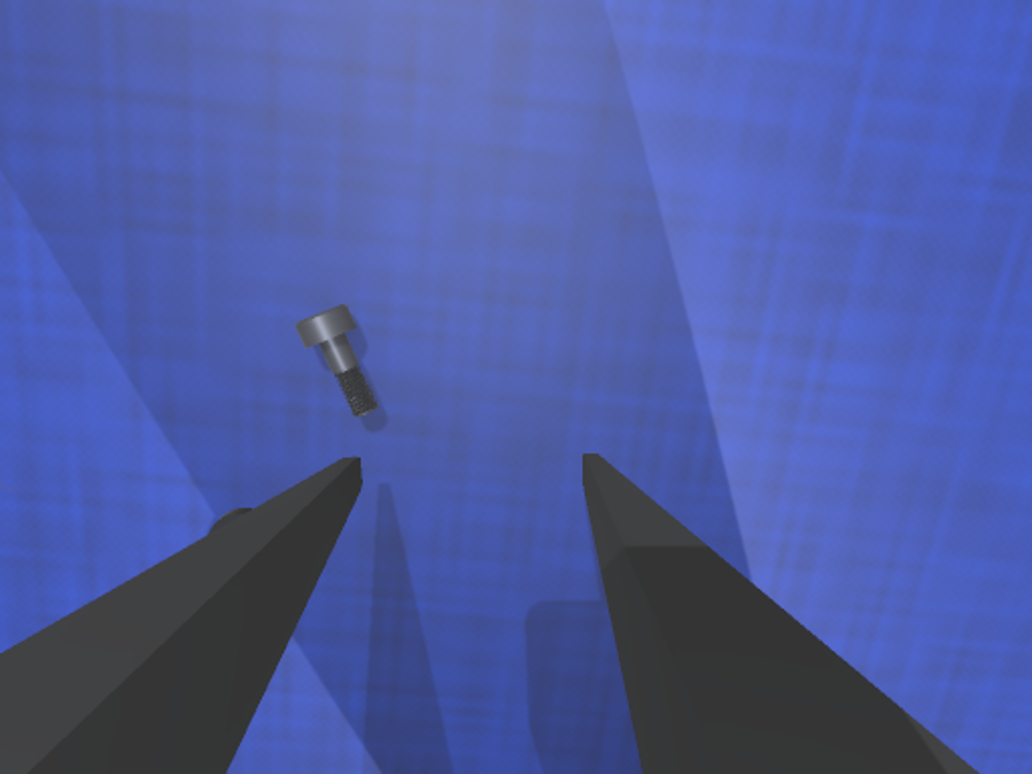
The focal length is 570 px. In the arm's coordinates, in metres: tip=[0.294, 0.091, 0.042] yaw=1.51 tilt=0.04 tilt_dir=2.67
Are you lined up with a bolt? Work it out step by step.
Bolt: at (339, 355)
Spot straight below the gripper: (476, 443)
Error right in the image ≈ -0.026 m
Error up in the image ≈ 0.022 m
Image right, in the arm's axes = (cos(yaw), sin(yaw)) = (cos(1.51), sin(1.51)) = (0.061, 0.998)
Image up, in the arm's axes = (-sin(yaw), cos(yaw)) = (-0.998, 0.061)
Move = error right × image right + error up × image up = -0.026 × (0.061, 0.998) + 0.022 × (-0.998, 0.061) = (-0.024, -0.025) m
Target = tip + move = (0.294, 0.091) + (-0.024, -0.025) = (0.270, 0.066) m
Length of the move = √((-0.024)² + (-0.025)²) = 0.035 m
Lined up (within 0.02 m)? 0.035 ≥ 0.02, so no
